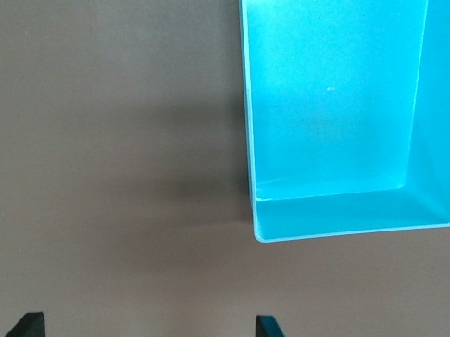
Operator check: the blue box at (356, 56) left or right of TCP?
Right!
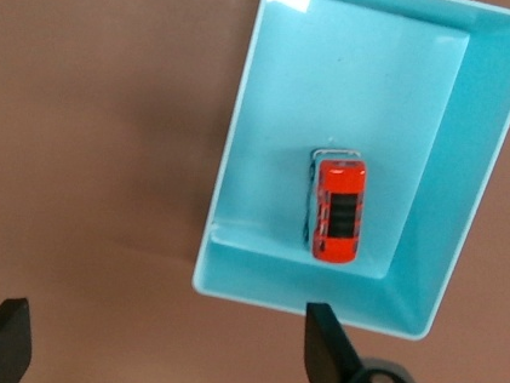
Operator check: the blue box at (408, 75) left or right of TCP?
Right!
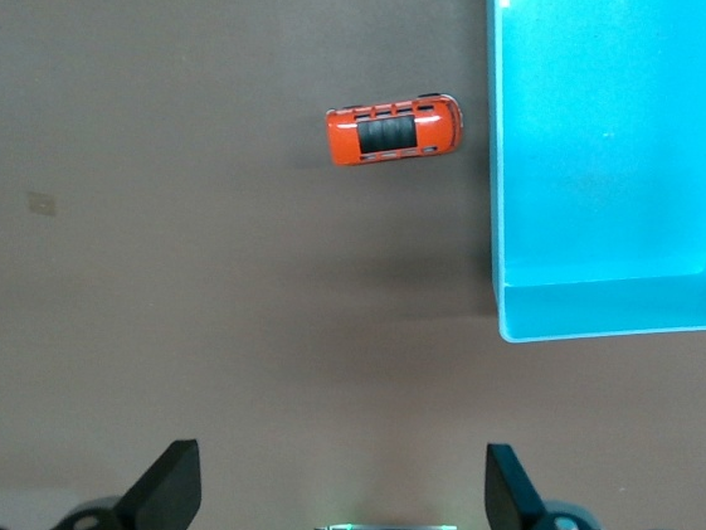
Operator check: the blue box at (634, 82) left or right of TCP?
Right!
